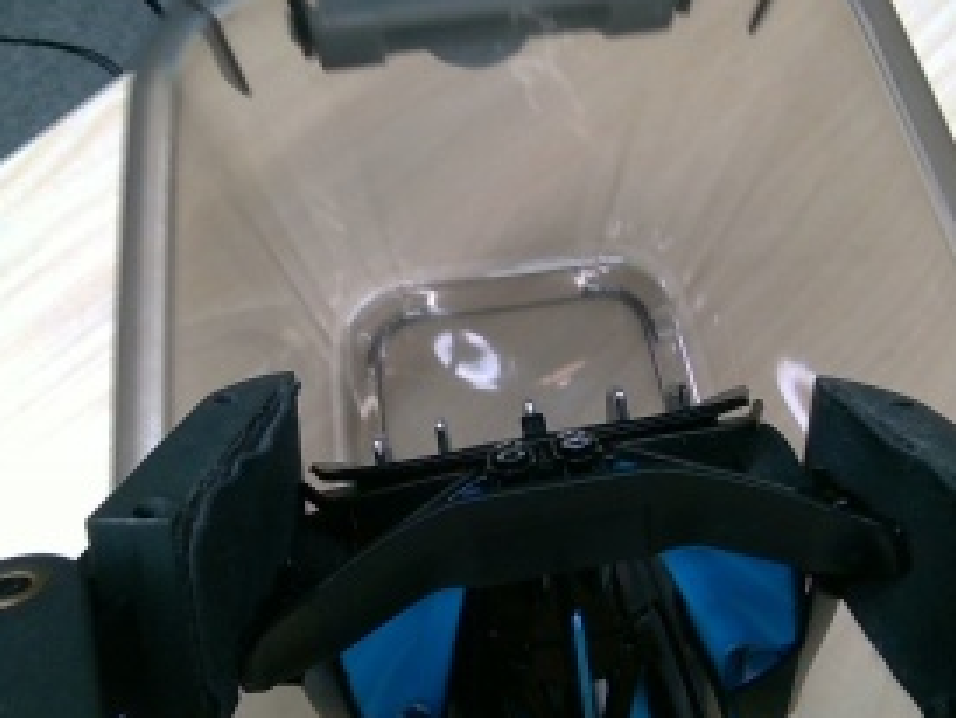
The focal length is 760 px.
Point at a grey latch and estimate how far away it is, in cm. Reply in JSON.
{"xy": [481, 12], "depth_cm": 18.7}
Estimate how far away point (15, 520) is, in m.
0.259
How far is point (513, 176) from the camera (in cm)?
27.2
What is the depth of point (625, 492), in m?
0.078
